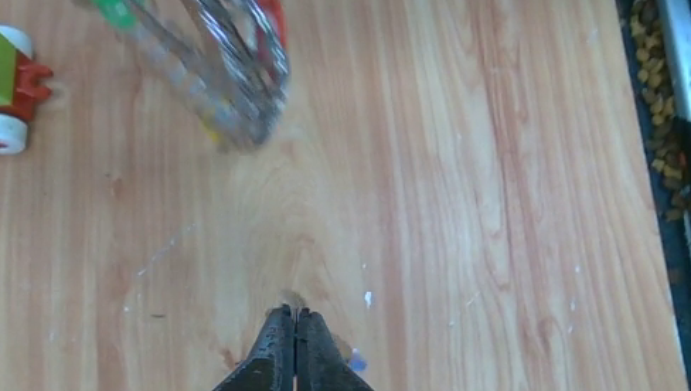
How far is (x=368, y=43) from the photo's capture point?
0.328 meters

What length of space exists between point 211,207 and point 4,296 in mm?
117

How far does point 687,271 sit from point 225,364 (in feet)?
0.732

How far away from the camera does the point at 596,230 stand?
0.296m

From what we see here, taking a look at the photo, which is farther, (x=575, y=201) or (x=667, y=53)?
(x=667, y=53)

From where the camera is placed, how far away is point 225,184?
31.0 cm

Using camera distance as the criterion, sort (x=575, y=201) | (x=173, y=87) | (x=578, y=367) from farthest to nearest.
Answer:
(x=173, y=87)
(x=575, y=201)
(x=578, y=367)

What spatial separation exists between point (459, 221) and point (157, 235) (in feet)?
0.491

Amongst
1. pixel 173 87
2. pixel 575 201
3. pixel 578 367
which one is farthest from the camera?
pixel 173 87

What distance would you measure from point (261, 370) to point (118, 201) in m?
0.234

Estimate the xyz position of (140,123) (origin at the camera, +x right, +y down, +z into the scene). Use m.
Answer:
(-0.108, -0.037, 0.321)

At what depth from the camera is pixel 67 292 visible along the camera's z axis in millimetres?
298

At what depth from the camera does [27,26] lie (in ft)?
1.118

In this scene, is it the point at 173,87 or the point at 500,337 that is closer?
the point at 500,337

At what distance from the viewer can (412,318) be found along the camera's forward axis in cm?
28.8

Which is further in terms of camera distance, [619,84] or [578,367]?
[619,84]

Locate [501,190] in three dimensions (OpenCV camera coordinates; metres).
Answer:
(0.075, -0.002, 0.303)

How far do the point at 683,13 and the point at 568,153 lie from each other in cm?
9.6

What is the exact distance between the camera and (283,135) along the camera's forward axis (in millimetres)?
316

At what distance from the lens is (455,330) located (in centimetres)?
28.5

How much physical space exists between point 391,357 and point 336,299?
0.038 meters

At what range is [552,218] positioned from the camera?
29.9 cm

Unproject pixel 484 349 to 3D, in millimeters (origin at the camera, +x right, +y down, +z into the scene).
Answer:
(64, 71, 283)
